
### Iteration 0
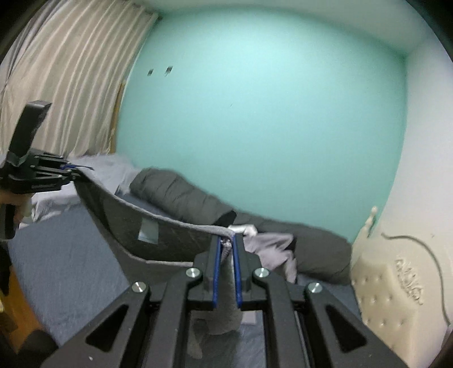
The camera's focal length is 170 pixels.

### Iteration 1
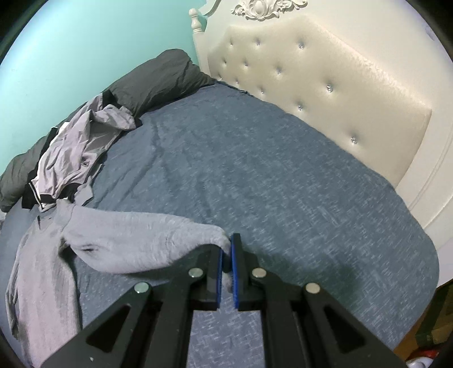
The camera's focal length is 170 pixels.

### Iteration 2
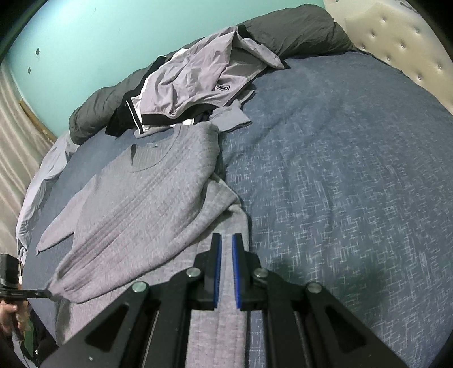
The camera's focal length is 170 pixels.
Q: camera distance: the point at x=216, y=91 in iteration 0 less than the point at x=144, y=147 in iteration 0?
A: yes
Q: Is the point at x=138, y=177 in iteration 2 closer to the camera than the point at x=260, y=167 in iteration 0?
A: yes

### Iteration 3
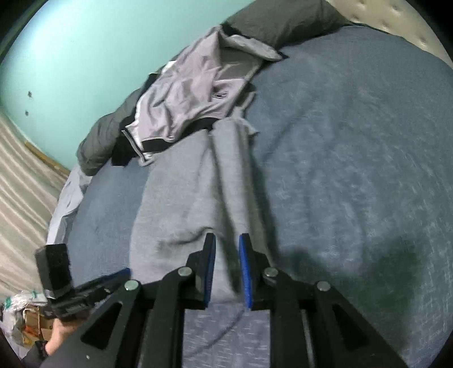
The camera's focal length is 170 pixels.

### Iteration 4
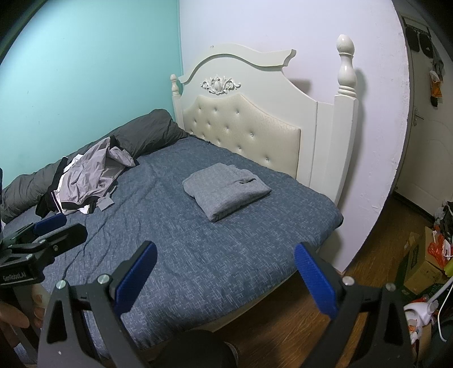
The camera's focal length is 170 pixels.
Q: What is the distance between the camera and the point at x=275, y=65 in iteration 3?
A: 0.44m
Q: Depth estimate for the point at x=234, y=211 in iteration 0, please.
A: 1.15m
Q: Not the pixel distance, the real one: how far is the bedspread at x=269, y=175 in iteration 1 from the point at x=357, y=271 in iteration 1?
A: 0.24m
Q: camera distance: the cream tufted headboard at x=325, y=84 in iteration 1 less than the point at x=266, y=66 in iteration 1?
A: yes
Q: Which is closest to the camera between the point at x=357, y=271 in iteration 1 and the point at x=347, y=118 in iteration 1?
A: the point at x=357, y=271 in iteration 1
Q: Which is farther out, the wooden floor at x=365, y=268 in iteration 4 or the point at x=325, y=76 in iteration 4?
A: the wooden floor at x=365, y=268 in iteration 4
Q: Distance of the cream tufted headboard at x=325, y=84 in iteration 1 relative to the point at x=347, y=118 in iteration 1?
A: 0.09m
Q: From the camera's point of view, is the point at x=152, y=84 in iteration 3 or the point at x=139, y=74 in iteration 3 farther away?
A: the point at x=139, y=74 in iteration 3
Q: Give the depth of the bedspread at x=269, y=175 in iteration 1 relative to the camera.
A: 0.34m
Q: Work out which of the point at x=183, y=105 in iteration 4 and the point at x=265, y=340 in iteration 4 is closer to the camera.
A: the point at x=265, y=340 in iteration 4
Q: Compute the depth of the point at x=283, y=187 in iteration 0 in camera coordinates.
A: 1.21m
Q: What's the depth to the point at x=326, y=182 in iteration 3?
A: 0.19m
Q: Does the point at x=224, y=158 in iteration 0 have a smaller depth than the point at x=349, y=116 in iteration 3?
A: no
